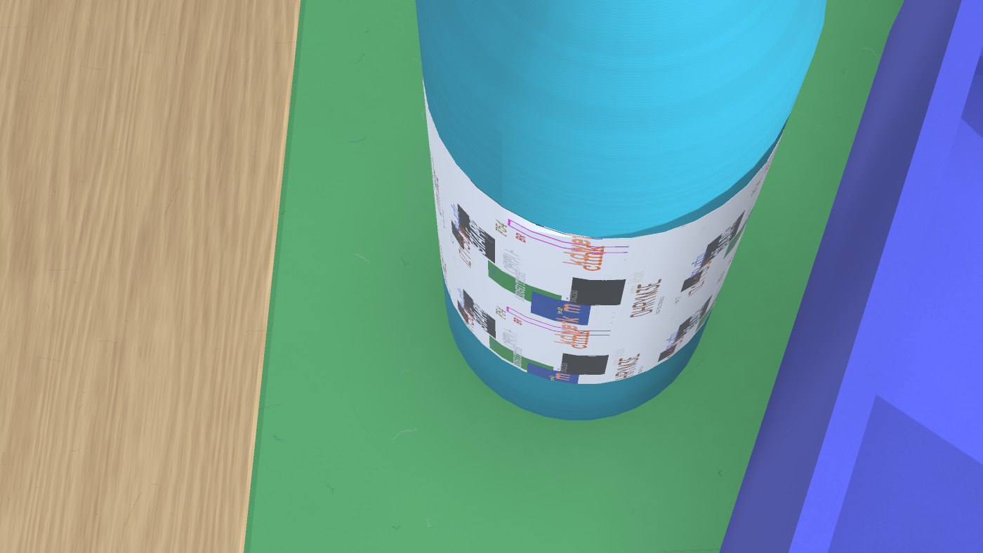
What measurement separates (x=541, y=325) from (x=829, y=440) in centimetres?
10.9

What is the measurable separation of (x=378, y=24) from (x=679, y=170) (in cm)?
23.1

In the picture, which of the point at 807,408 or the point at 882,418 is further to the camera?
the point at 882,418

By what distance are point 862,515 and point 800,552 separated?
178mm

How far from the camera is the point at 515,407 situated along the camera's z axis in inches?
18.64

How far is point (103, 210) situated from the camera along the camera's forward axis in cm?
120.1

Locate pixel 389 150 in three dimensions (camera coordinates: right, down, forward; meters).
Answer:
(-0.030, -0.038, 0.499)

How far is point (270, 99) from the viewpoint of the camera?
1.229 metres

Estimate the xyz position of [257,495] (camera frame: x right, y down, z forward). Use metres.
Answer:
(-0.065, 0.061, 0.466)

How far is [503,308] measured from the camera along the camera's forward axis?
1.293 feet

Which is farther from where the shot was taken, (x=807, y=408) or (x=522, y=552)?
(x=522, y=552)

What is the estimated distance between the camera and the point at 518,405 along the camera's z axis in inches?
18.57

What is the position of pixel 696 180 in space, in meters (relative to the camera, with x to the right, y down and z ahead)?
(0.038, -0.018, 0.308)

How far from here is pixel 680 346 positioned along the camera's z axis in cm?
43.3

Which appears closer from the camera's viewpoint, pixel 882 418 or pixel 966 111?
pixel 882 418

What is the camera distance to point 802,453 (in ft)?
1.071

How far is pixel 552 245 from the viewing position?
33.9 centimetres

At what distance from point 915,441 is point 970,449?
15mm

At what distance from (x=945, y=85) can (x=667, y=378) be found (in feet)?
0.534

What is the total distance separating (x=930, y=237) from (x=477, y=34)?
0.238 meters

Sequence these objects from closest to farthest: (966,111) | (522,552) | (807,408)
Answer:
1. (807,408)
2. (522,552)
3. (966,111)

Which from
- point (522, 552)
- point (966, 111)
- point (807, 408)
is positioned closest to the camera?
point (807, 408)

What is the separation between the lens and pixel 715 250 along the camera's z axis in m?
0.363
